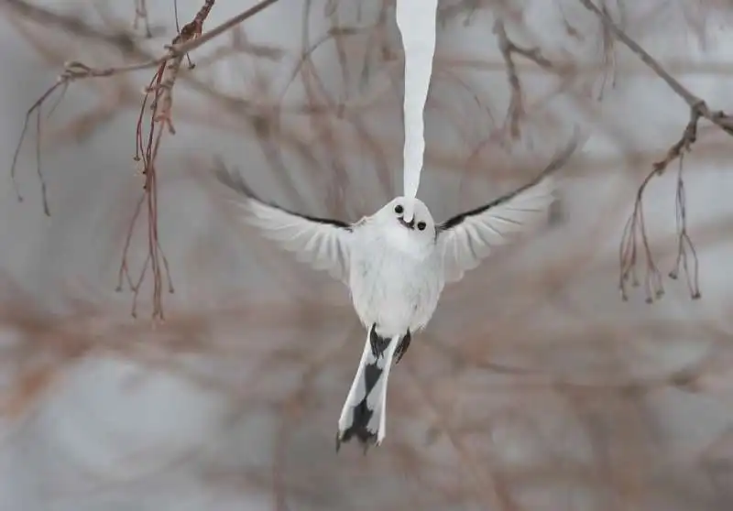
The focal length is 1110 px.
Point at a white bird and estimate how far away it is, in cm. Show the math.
Position in the image: (396, 272)
Opposite edges: (352, 299), (574, 148)
Apparent size = sqrt((574 - 352)**2 + (299 - 148)**2) = 268 px
Real size ~ 10.0 cm
Distance from the camera = focal length * real size / apparent size = 1110 * 10.0 / 268 = 41.4 cm
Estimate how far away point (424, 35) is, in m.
0.367
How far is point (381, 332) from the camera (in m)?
0.420
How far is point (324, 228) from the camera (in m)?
0.415
